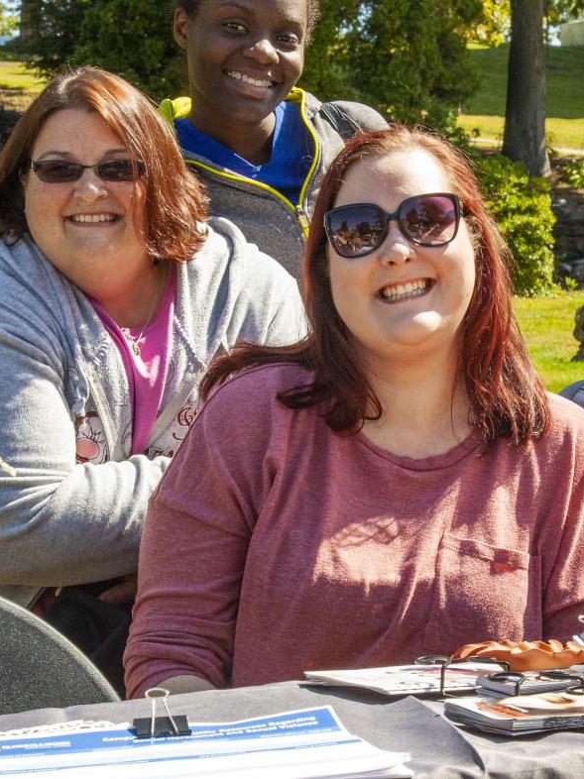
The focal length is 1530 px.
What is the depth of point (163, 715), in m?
1.706
